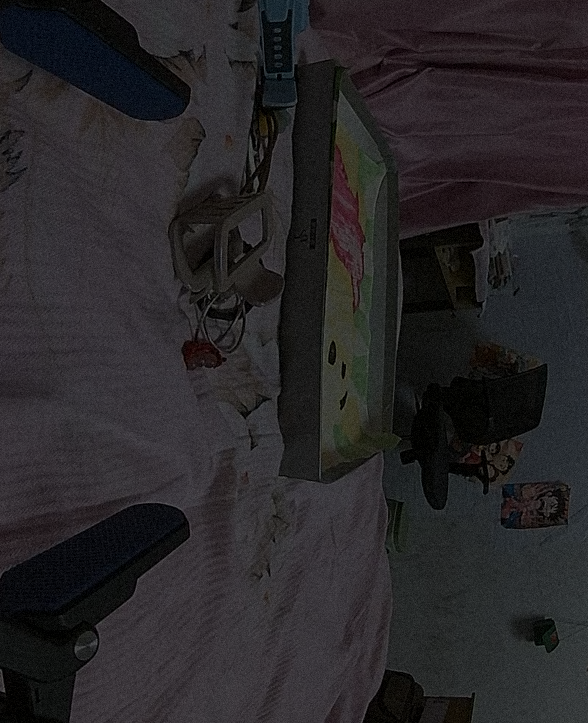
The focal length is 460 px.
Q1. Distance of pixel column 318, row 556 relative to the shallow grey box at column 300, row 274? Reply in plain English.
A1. Just about 10.5 inches.

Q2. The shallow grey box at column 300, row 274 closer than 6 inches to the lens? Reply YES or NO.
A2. NO.

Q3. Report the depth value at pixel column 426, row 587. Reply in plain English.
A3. That's 86.4 inches.

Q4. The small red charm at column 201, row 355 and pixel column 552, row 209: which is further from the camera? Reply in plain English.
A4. Pixel column 552, row 209 sits farther back.

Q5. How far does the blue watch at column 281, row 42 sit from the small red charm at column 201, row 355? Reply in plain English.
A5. They're about 7.7 inches apart.

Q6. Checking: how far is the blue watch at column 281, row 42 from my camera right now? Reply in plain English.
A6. Its depth is about 9.1 inches.

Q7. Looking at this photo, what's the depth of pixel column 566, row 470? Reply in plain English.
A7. About 78.0 inches.

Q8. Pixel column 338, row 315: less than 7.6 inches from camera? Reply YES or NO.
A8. NO.

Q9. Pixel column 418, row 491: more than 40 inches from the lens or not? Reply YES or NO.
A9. YES.

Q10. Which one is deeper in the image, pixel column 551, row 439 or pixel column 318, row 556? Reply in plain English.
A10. Pixel column 551, row 439 is further away.

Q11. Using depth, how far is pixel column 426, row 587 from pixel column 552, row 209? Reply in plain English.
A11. I get 78.6 inches.

